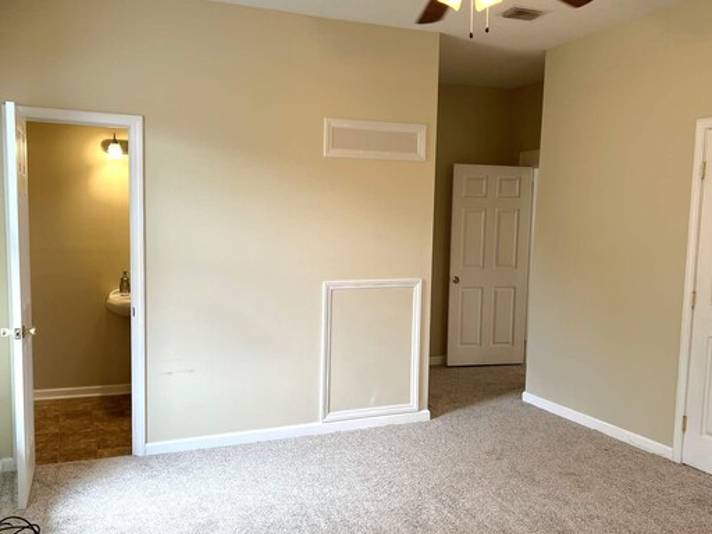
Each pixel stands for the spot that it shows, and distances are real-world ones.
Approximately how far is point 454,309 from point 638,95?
2751 millimetres

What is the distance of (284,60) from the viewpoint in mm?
4000

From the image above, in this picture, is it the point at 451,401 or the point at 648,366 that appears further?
the point at 451,401

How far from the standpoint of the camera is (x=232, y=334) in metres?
3.98

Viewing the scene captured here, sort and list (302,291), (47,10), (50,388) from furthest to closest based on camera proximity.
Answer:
(50,388) → (302,291) → (47,10)

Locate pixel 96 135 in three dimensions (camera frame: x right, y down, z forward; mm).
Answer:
(-2012, -1018, 4875)

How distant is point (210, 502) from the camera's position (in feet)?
10.4

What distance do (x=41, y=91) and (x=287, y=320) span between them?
6.42ft

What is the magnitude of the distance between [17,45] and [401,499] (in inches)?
126

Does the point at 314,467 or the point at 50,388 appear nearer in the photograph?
the point at 314,467

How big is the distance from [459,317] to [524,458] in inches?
95.4

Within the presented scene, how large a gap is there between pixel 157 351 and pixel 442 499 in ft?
6.25

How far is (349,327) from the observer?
14.1 ft

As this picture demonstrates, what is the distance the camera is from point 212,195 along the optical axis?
3864 mm

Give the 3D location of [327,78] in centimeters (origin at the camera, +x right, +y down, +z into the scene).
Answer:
(-19, -124, 412)

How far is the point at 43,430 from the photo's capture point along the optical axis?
426 cm

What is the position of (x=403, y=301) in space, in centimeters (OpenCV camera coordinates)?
(35, 25, 446)

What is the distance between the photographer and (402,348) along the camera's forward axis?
4.48 m

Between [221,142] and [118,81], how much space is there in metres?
0.66

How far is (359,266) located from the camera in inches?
169

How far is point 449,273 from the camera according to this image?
614 cm

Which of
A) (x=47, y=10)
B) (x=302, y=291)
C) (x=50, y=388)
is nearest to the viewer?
(x=47, y=10)
